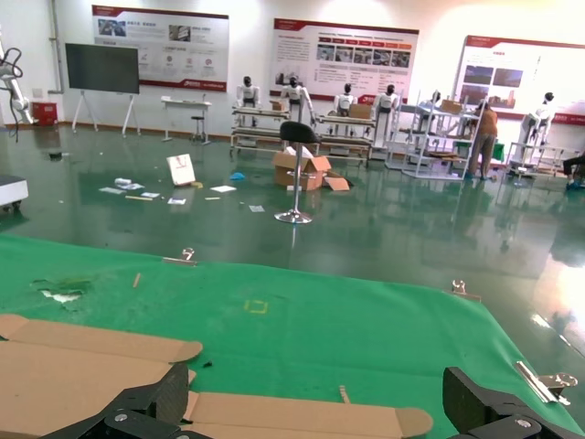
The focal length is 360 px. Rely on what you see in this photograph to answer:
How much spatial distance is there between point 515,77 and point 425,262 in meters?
3.896

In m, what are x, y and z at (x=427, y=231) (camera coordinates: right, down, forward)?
(1.269, 0.095, 3.415)

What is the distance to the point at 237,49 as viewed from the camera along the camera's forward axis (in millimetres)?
5634

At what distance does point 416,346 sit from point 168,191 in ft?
12.121

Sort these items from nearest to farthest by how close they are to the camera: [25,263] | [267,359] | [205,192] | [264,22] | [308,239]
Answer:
[267,359]
[25,263]
[308,239]
[205,192]
[264,22]

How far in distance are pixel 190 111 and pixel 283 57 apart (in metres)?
1.785

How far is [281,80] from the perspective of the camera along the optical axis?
575.8cm

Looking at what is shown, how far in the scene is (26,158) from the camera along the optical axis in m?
4.606

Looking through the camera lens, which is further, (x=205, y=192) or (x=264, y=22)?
(x=264, y=22)

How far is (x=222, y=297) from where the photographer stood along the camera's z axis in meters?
0.650

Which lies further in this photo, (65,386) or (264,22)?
(264,22)

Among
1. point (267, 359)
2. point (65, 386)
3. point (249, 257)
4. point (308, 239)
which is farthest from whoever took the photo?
point (308, 239)

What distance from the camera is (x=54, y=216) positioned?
2968 mm

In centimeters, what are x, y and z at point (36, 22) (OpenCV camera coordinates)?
(-403.1, -311.3, 553.0)

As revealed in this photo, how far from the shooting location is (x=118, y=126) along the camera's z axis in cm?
619.7

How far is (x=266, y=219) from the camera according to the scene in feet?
11.211

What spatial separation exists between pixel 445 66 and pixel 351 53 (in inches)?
55.53

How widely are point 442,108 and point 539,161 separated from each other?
5.533ft

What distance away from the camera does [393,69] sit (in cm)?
554.6

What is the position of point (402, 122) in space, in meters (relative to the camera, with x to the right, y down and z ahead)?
(1.769, -1.631, 5.840)

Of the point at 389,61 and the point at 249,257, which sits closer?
the point at 249,257

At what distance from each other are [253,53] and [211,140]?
1.704 metres

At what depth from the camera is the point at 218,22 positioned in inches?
216.79
